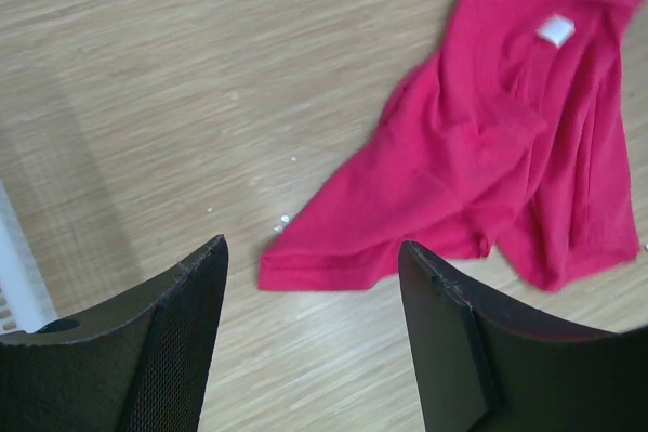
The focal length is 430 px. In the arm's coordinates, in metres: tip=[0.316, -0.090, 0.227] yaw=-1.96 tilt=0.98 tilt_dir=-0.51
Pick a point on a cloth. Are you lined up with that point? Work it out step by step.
Cloth: pixel (496, 146)
Going straight down, the gripper lands at: (275, 236)
Gap right in the image ≈ 0.196 m
Gap up in the image ≈ 0.079 m
Image right, in the arm's axes = (cos(yaw), sin(yaw)) = (cos(-1.96), sin(-1.96)) = (-0.379, -0.925)
Image up, in the arm's axes = (-sin(yaw), cos(yaw)) = (0.925, -0.379)
Move = gap right × image right + gap up × image up = 0.196 × (-0.379, -0.925) + 0.079 × (0.925, -0.379) = (-0.001, -0.211) m
Goal = tip + move = (0.316, -0.090) + (-0.001, -0.211) = (0.315, -0.301) m
Length of the move = √((-0.001)² + (-0.211)²) = 0.211 m
Lined up (within 0.02 m)? 0.211 ≥ 0.02, so no
